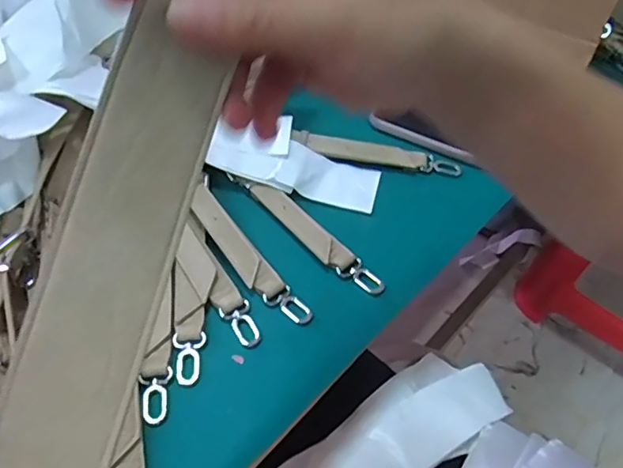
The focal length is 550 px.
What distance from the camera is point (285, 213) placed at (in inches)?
20.52

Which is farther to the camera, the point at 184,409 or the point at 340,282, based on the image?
the point at 340,282

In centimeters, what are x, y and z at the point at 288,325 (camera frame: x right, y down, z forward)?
(-1.9, 7.6, 45.4)

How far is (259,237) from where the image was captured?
1.641 feet

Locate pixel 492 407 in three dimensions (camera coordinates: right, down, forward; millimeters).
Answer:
(184, 176, 554)

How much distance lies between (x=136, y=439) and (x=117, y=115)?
0.897 feet

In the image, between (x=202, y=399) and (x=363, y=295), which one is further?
(x=363, y=295)

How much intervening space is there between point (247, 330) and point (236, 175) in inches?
6.46

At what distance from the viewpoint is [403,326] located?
129.7cm

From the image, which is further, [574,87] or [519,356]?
[519,356]

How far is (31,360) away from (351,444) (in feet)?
1.244

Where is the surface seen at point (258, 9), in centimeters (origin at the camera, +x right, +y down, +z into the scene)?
(-1.8, -7.4, 18.0)

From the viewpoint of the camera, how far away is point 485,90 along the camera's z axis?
0.232 meters

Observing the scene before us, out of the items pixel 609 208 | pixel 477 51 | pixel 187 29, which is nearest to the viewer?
pixel 187 29

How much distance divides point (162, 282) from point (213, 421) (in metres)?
0.242

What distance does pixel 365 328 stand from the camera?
1.493 ft

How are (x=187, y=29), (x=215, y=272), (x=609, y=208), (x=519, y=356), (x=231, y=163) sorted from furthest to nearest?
(x=519, y=356) > (x=231, y=163) > (x=215, y=272) > (x=609, y=208) > (x=187, y=29)

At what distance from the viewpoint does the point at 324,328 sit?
17.91 inches

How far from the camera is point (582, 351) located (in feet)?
4.205

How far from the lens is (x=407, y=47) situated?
0.200 metres

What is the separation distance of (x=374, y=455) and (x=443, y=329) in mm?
750

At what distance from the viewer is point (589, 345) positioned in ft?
4.384

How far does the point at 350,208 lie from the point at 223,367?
20.4 cm
